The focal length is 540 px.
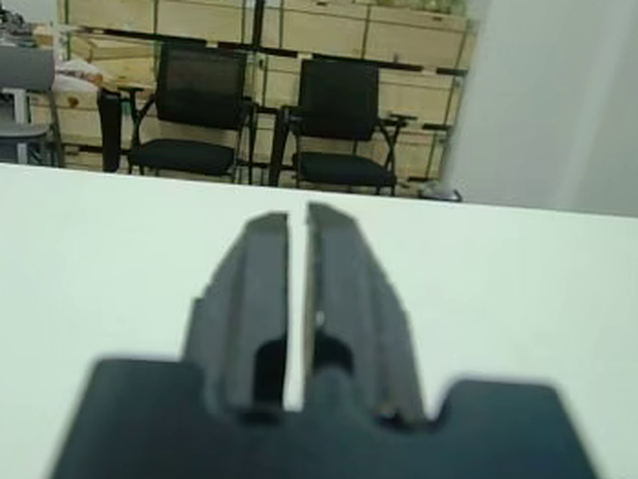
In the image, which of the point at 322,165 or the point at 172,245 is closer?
the point at 172,245

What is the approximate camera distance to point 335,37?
2662mm

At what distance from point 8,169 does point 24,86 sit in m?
2.259

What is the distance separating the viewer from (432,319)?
1.306ft

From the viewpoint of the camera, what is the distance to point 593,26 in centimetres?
243.9

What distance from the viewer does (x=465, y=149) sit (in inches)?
103.44

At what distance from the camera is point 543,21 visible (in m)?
2.447

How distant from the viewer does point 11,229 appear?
0.446m

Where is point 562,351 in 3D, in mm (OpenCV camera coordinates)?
(168, 78, 379)

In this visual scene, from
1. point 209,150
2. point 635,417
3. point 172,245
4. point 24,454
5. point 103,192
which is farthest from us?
point 209,150

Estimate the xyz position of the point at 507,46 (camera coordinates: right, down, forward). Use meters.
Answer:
(0.828, -0.850, 2.485)

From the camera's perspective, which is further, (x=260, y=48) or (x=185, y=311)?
(x=260, y=48)

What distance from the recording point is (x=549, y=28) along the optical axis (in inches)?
96.55

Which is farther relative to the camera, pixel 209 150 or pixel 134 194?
pixel 209 150

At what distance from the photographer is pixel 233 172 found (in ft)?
8.369

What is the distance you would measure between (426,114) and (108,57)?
5.311 ft

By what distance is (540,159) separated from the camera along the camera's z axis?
2616 millimetres

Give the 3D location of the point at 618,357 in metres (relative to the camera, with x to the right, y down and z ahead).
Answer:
(0.207, 0.082, 0.381)

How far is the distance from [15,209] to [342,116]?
2.162 metres

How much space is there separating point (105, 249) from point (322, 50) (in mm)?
2437

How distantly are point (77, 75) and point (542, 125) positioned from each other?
7.220ft

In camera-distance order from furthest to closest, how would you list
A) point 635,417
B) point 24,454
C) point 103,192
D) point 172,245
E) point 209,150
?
point 209,150
point 103,192
point 172,245
point 635,417
point 24,454

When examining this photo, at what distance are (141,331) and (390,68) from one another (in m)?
2.587
